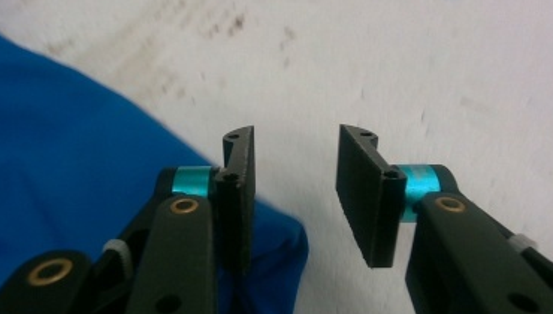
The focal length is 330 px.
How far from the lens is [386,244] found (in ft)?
0.271

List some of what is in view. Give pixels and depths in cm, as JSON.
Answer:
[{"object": "blue cloth", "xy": [44, 126], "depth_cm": 16.2}]

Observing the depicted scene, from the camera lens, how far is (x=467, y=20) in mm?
167

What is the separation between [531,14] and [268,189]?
0.156m

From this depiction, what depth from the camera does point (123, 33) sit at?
0.642ft

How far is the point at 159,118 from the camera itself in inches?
6.31

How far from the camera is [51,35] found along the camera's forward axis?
0.204 m

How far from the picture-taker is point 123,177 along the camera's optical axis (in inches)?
5.23

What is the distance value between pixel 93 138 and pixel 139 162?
3.7 cm

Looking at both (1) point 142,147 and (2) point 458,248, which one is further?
(1) point 142,147

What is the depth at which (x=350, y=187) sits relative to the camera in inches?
3.84

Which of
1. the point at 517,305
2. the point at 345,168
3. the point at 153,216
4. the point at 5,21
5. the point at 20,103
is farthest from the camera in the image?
the point at 5,21

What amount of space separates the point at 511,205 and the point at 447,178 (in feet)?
0.207

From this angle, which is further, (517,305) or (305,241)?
(305,241)

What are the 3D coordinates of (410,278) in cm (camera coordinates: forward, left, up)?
(7.3, -3.0, -2.7)

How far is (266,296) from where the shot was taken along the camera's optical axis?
9.9 cm

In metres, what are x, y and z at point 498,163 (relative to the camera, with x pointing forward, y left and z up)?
(0.131, -0.087, -0.003)

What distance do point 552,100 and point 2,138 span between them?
260 millimetres
